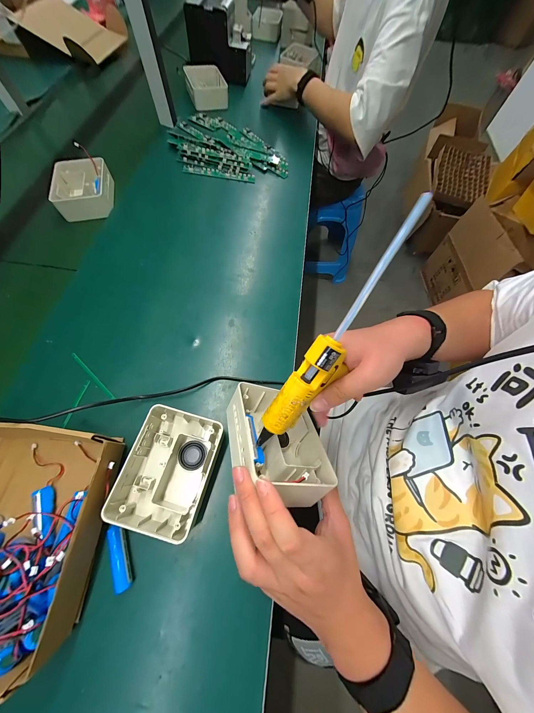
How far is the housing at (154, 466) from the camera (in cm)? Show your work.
Edges: (183, 410), (142, 534)
True size ≈ 17.5 cm
Size in pixels = √((183 − 142)² + (534 − 410)²) = 131 px
Focal length ≈ 240 px
Distance from the camera = focal length × true size ÷ size in pixels = 240 × 17.5 ÷ 131 = 32.1 cm
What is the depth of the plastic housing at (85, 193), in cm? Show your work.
Edges: (48, 191), (114, 191)
True size ≈ 14.9 cm
Size in pixels = 114 − 48 = 66 px
Distance from the camera = focal length × true size ÷ size in pixels = 240 × 14.9 ÷ 66 = 54.2 cm
